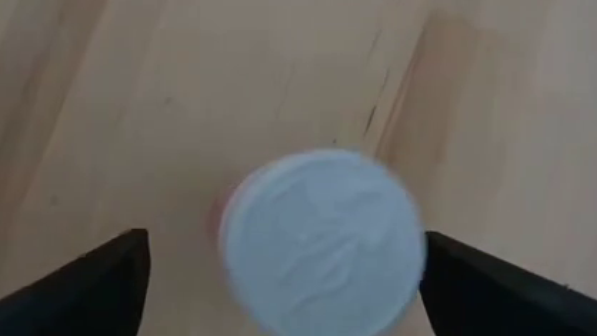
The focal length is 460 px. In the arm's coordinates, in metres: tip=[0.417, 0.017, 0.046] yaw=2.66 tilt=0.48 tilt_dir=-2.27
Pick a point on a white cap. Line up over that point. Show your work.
White cap: at (323, 243)
Going straight down, the gripper lands at: (291, 256)
Gap right in the image: about 0.003 m
Gap up in the image: about 0.004 m
Image right, in the arm's axes = (cos(yaw), sin(yaw)) = (cos(2.66), sin(2.66)) = (-0.886, 0.463)
Image up, in the arm's axes = (-sin(yaw), cos(yaw)) = (-0.463, -0.886)
Move = gap right * image right + gap up * image up = 0.003 * (-0.886, 0.463) + 0.004 * (-0.463, -0.886) = (-0.005, -0.002) m
Target = tip + move = (0.417, 0.017) + (-0.005, -0.002) = (0.412, 0.015) m
Distance to move = sqrt((-0.005)^2 + (-0.002)^2) = 0.005 m
Lined up before the move (within 0.02 m)? 0.005 < 0.02, so yes
